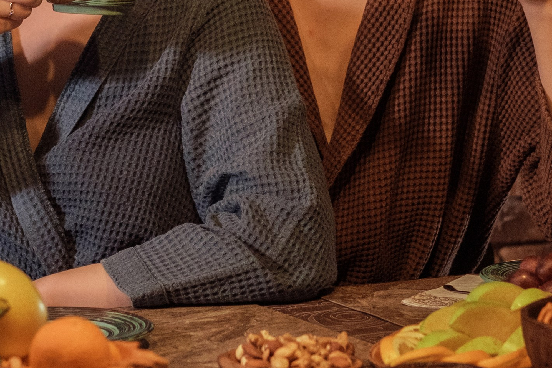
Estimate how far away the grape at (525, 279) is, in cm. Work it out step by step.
Edge pixels: (510, 274), (538, 286)
Actual size ≈ 2.7 cm
Size in pixels = √((538 − 510)² + (286 − 274)²) = 30 px
Focal length ≈ 1570 px
Distance = focal length × actual size ÷ size in pixels = 1570 × 2.7 ÷ 30 = 141.3 cm
